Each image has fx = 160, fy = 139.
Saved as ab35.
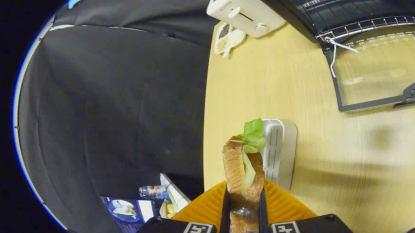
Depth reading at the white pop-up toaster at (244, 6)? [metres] 0.244
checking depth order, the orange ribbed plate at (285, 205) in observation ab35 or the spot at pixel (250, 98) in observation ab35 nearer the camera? orange ribbed plate at (285, 205) in observation ab35
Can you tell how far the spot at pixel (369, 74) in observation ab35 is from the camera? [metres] 0.123
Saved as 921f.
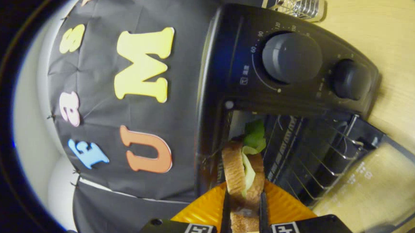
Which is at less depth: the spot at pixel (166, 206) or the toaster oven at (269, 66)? toaster oven at (269, 66)
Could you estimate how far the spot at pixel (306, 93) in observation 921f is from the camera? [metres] 0.096
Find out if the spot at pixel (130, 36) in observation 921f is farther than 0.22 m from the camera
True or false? True.
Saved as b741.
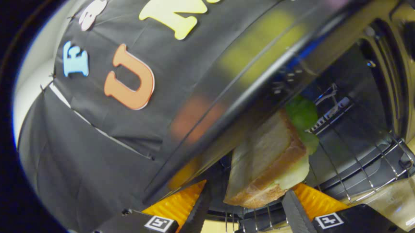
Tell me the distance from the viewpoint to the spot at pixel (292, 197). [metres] 0.085
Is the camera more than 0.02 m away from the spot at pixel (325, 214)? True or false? True.
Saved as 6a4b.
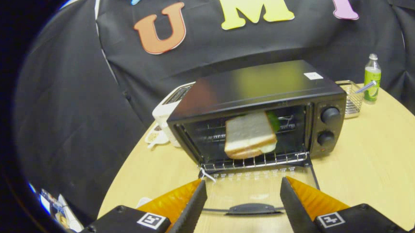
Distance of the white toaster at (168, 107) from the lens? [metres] 0.396
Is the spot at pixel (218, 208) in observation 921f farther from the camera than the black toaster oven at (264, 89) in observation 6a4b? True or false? False.
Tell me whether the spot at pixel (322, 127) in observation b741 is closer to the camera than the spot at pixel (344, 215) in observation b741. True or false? False.
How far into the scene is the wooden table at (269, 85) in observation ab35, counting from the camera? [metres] 0.322
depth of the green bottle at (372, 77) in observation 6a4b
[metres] 0.238
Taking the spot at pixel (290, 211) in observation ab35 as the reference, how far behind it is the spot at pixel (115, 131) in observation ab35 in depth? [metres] 0.831
